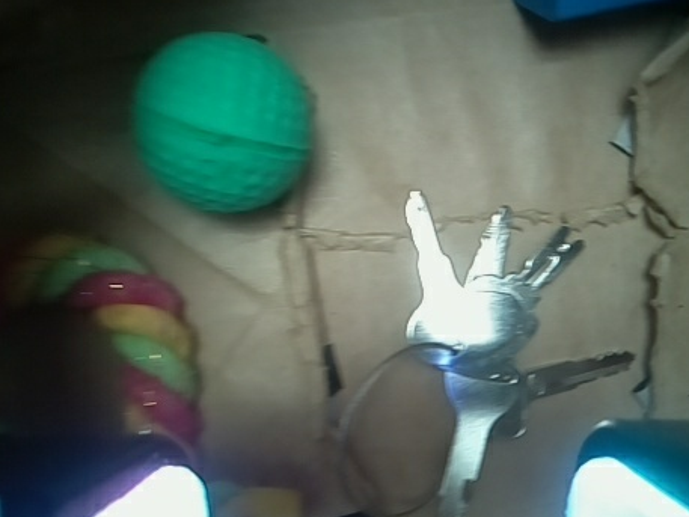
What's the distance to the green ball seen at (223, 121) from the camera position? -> 10.2 centimetres.
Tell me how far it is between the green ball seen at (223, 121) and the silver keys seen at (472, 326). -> 8.5 centimetres.
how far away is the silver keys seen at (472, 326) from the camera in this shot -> 14.0 centimetres.
